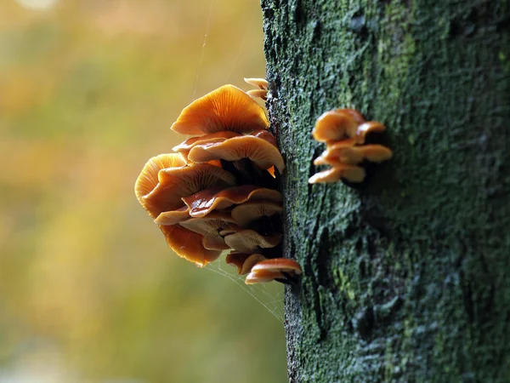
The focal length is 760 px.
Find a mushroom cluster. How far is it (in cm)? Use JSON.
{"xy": [220, 185], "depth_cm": 42.1}
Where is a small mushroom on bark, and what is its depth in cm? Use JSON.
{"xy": [347, 146], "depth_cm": 31.9}
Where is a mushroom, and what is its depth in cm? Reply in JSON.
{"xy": [228, 198], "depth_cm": 39.2}
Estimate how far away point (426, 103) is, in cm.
32.1
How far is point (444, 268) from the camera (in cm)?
31.4
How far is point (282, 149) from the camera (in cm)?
38.8
